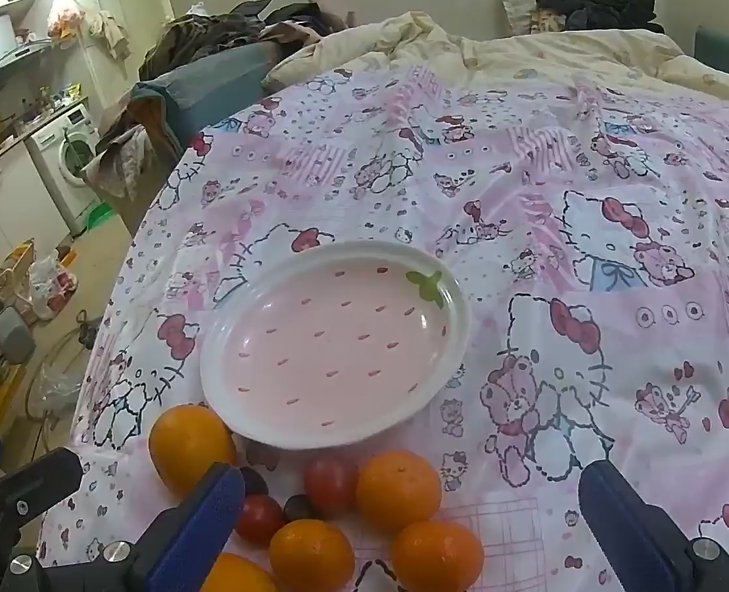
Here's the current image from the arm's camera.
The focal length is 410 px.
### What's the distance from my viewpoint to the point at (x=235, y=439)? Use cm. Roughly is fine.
25

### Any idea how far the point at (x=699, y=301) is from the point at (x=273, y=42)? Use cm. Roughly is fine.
100

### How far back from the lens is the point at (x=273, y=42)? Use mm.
841

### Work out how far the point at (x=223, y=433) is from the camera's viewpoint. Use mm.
223

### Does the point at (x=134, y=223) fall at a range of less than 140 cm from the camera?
yes

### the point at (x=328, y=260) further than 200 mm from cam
yes

